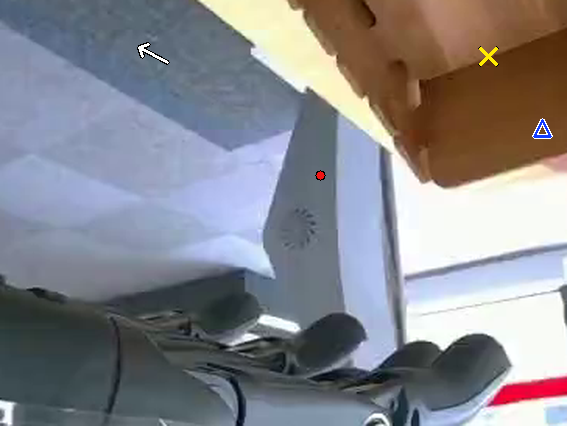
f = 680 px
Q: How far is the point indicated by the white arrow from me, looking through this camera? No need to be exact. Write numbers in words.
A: One hundred seventy-eight centimetres.
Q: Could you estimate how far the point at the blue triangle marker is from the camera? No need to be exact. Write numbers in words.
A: Thirty centimetres.
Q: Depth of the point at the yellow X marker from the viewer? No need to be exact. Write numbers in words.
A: Thirty-two centimetres.
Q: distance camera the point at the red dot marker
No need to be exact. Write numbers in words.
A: One hundred thirty-two centimetres.
